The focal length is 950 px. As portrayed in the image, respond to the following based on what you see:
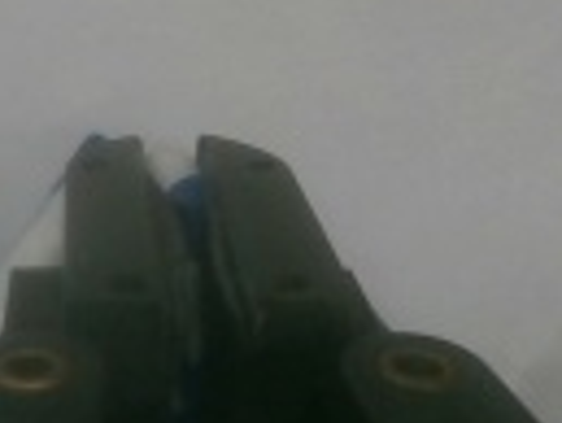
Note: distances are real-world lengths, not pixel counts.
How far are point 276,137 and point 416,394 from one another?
84 mm

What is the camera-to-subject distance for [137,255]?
3.32 inches

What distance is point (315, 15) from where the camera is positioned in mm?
170

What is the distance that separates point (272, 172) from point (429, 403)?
0.035 metres

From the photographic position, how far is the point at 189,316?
0.090 m

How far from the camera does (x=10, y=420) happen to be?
64 mm

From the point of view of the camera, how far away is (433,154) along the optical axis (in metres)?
0.161

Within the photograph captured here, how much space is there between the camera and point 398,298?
143 millimetres

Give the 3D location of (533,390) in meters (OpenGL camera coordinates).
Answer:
(0.034, -0.025, -0.144)

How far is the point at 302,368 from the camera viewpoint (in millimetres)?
79

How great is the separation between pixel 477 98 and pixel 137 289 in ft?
0.342

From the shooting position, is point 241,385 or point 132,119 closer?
point 241,385

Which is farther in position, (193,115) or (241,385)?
(193,115)

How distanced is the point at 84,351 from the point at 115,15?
0.093m

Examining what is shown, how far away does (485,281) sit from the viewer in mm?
151

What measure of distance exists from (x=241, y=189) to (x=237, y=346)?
0.80 inches

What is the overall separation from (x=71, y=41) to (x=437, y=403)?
0.097 m

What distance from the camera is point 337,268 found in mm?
85

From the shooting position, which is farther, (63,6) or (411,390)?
(63,6)

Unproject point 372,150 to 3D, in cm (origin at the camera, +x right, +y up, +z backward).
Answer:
(1.4, 1.0, -15.7)

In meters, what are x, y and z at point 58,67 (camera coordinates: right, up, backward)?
(-0.035, 0.022, -0.144)
